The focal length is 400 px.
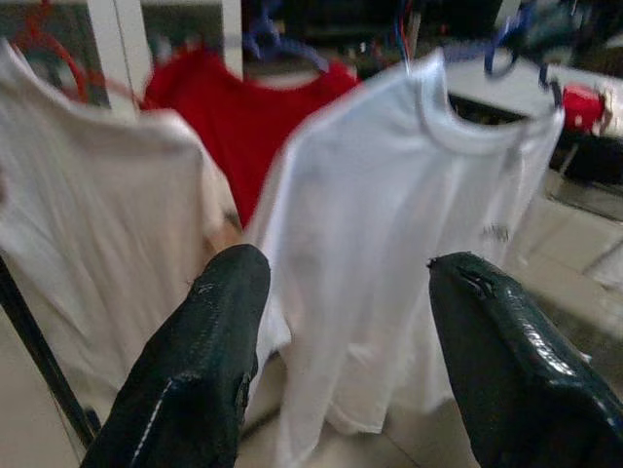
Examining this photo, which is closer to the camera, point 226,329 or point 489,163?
point 226,329

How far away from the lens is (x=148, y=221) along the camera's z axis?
0.47 metres

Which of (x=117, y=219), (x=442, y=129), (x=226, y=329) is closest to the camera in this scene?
(x=226, y=329)

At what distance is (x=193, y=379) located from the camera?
0.199ft

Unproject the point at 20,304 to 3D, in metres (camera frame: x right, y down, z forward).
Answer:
(-0.379, 0.091, 0.502)

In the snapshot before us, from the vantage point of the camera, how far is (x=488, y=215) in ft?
1.47

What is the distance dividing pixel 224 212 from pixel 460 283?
14.88 inches

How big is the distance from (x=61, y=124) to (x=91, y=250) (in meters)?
0.19

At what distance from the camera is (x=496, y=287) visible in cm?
7.5

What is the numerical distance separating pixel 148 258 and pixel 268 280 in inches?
18.03

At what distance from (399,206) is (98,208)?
0.36 meters

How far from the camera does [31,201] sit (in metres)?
0.52

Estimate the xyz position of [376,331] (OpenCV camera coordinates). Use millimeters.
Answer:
(78, 124, 504)

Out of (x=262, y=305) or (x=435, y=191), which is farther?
(x=435, y=191)

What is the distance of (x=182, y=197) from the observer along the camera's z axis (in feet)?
1.44

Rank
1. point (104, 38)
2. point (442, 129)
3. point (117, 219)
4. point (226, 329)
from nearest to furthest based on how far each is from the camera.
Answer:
point (226, 329) < point (442, 129) < point (117, 219) < point (104, 38)

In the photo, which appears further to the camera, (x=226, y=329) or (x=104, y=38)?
(x=104, y=38)

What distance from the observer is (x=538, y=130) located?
1.365 ft

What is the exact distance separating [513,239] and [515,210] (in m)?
0.04

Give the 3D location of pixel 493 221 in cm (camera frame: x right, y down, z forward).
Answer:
(20.5, -1.4, 45.4)

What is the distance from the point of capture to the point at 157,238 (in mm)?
482

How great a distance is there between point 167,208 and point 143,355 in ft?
1.35

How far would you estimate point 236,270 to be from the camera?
82mm
